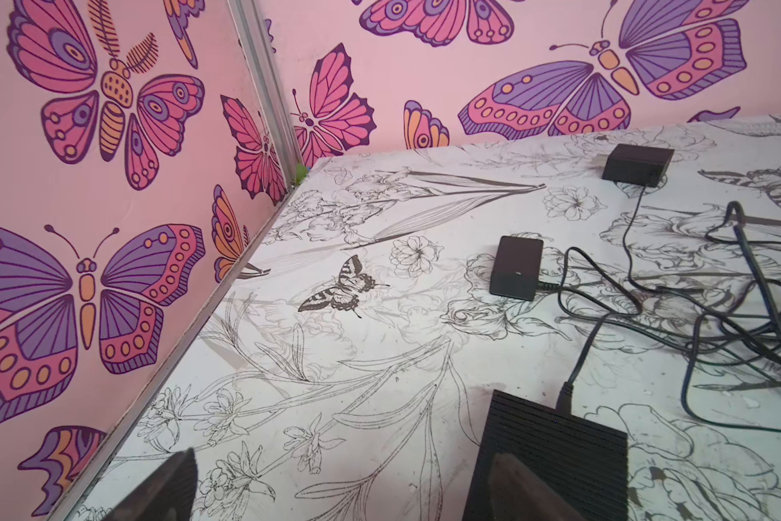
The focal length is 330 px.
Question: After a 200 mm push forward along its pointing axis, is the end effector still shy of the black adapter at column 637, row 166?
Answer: Yes

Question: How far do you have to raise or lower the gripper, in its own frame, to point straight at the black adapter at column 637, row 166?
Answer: Up: 36 mm

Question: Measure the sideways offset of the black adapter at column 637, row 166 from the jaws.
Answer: Right: 311 mm

